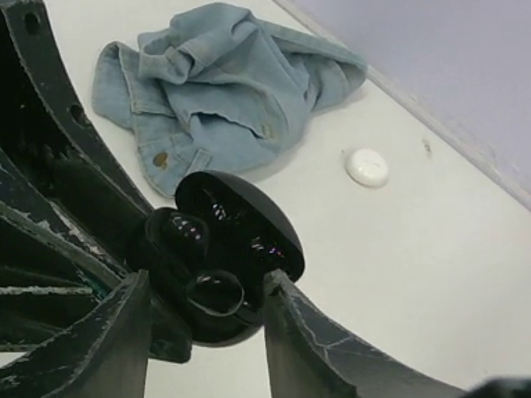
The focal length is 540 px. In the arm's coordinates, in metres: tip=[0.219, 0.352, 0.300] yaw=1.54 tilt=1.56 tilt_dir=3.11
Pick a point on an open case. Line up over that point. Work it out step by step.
Open case: at (249, 227)
Going straight down, the gripper lands at: (200, 298)
Error right in the image ~ 0.013 m
Error up in the image ~ 0.021 m
Image right, in the arm's axes = (cos(yaw), sin(yaw)) = (cos(1.54), sin(1.54)) = (0.031, 1.000)
Image up, in the arm's axes = (-sin(yaw), cos(yaw)) = (-1.000, 0.031)
Move = error right * image right + error up * image up = 0.013 * (0.031, 1.000) + 0.021 * (-1.000, 0.031) = (-0.021, 0.014) m
New position = tip + move = (0.219, 0.352) + (-0.021, 0.014) = (0.198, 0.366) m
Distance to move = sqrt((-0.021)**2 + 0.014**2) = 0.025 m
Lined up already (within 0.02 m)? 0.025 >= 0.02, so no
